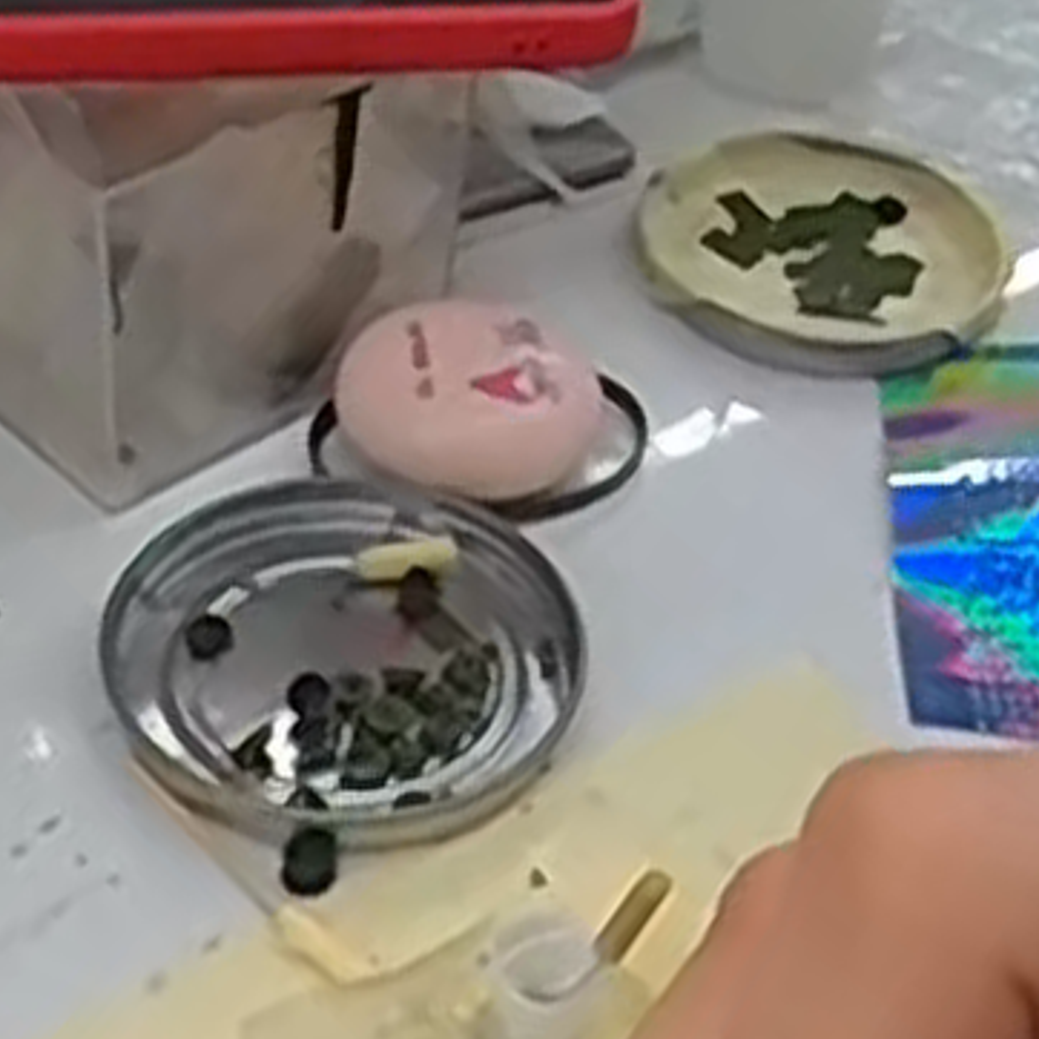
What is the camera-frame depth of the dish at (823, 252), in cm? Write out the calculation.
Edge pixels: (635, 214), (1005, 292)
Real size parallel to the image plane: about 8.4 cm
Size in the image = sqrt((1005 - 635)^2 + (292 - 214)^2) = 378 px
Focal length: about 2190 px
Depth = focal length * real size / size in the image = 2190 * 8.4 / 378 = 48.7 cm
